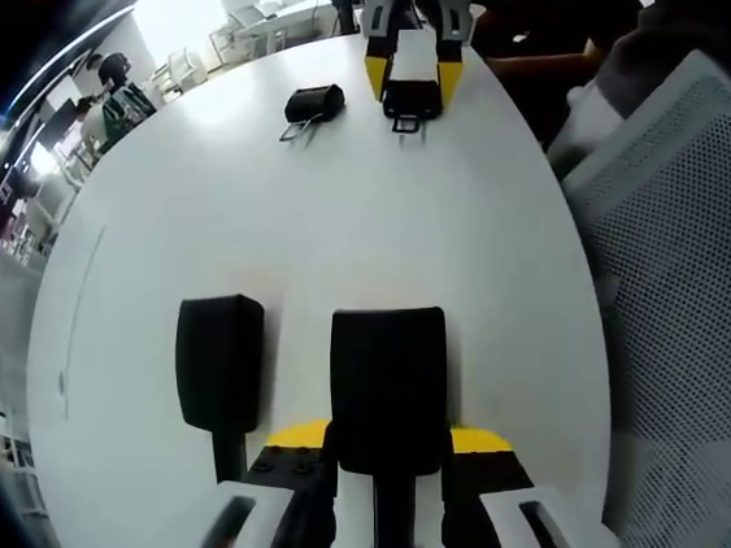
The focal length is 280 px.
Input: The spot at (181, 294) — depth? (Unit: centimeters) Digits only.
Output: 17
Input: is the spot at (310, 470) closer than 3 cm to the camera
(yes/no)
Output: no
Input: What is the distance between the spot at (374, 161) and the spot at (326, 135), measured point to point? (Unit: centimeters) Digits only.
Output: 6
